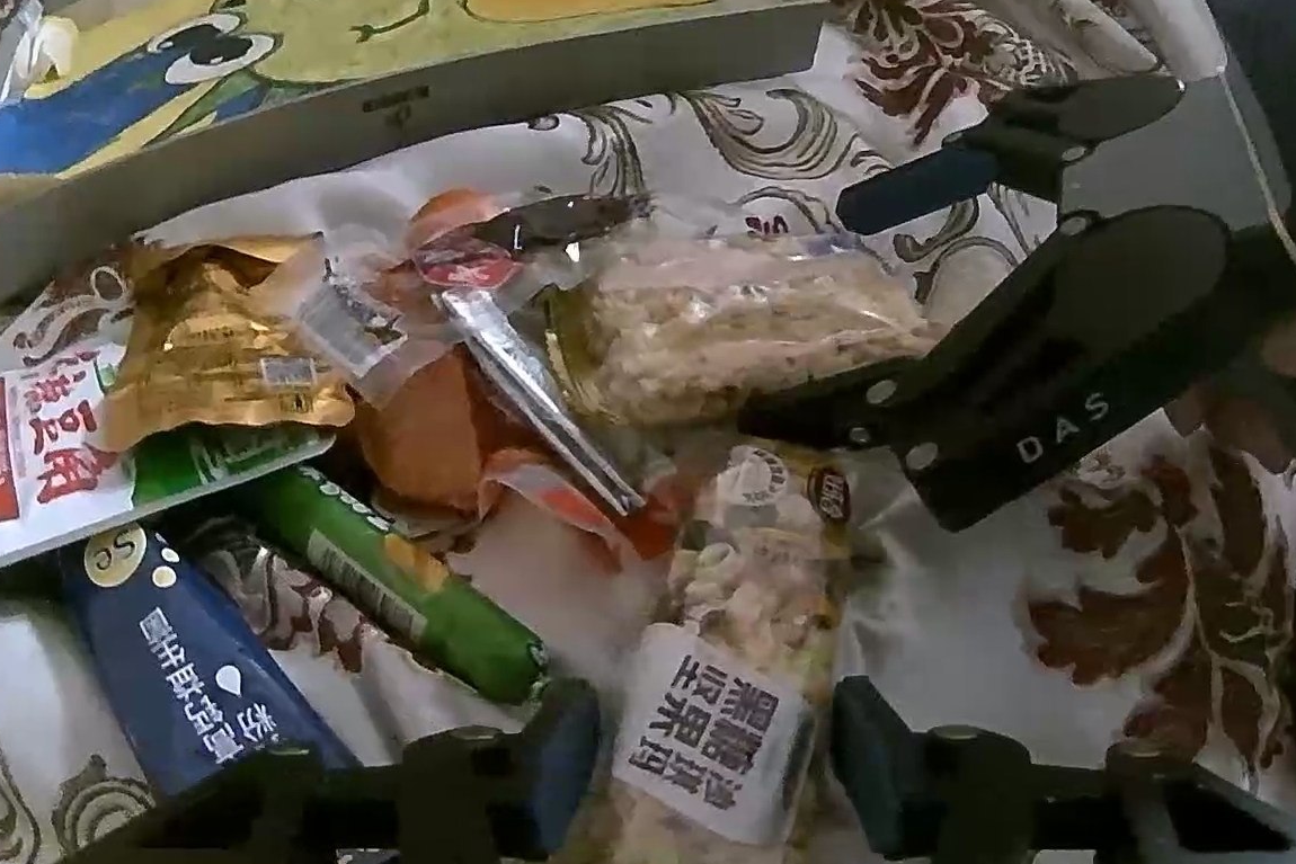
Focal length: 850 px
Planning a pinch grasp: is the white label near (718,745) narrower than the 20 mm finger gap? No
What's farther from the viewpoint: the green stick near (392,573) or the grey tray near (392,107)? grey tray
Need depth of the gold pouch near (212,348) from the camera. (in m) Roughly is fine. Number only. 0.18
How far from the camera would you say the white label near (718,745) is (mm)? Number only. 128
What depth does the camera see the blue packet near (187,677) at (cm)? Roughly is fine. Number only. 13
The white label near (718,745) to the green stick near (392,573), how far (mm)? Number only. 81
